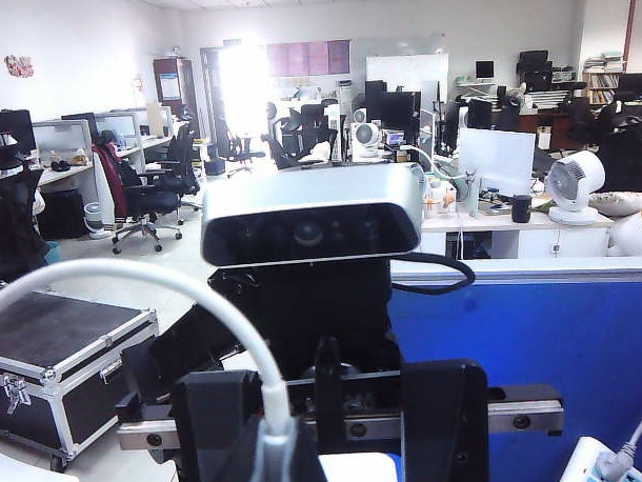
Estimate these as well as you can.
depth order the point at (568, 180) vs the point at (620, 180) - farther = the point at (620, 180)
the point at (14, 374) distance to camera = 1.8 meters
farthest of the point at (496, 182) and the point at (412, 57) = the point at (412, 57)
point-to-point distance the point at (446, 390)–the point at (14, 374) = 2.0 meters
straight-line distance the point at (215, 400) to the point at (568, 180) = 2.3 meters
